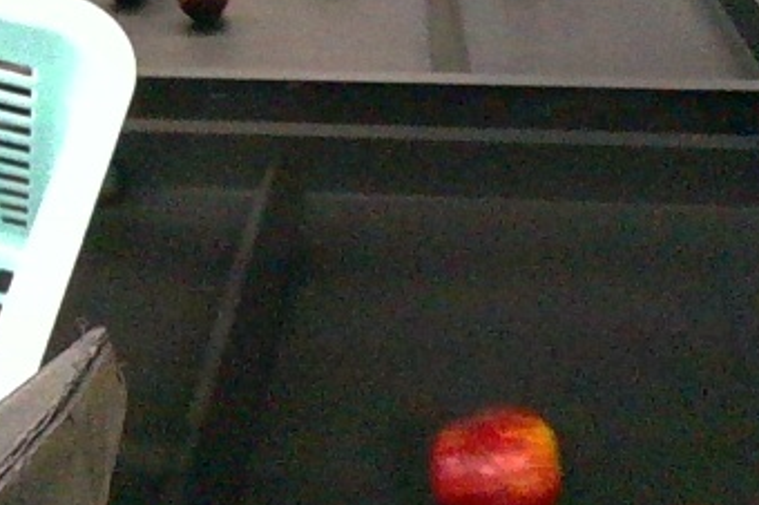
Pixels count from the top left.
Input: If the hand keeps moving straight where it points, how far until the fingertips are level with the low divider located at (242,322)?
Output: Around 0.326 m.
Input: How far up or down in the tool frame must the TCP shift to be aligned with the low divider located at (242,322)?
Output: Down 0.278 m.
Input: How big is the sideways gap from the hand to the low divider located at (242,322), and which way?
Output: Left 0.099 m.
